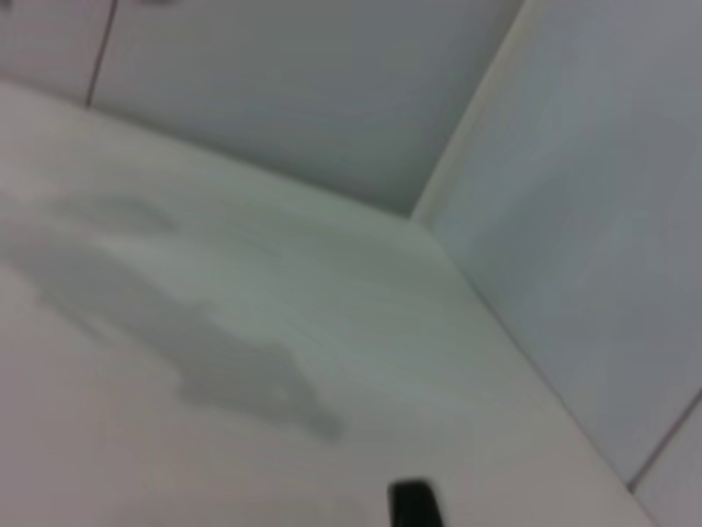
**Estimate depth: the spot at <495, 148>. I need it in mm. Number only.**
681

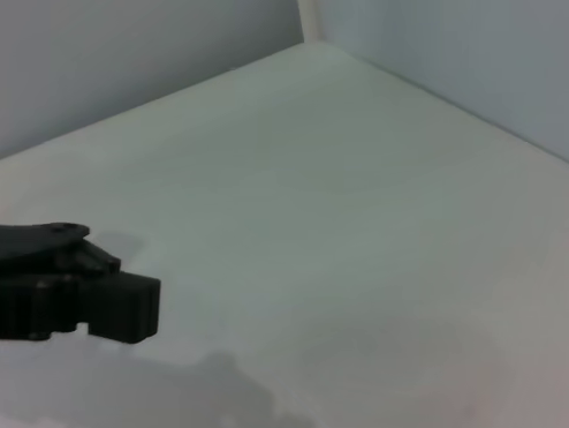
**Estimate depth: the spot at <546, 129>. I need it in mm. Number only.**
502

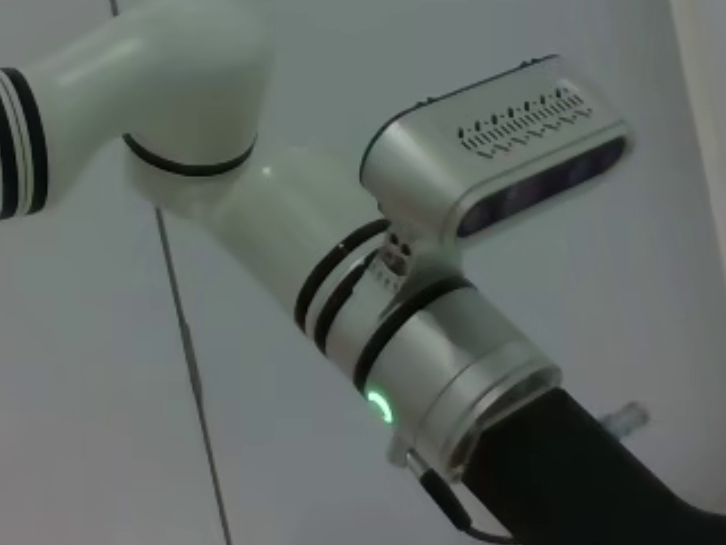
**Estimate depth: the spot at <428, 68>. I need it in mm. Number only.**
856

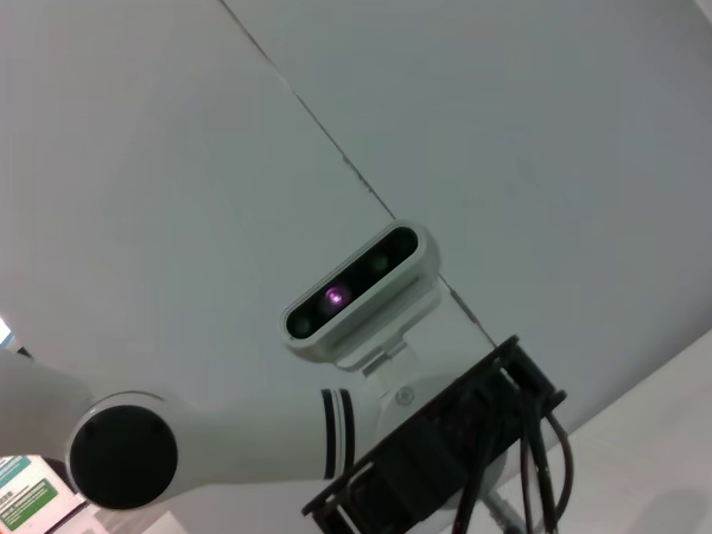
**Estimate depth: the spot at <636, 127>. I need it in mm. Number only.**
730

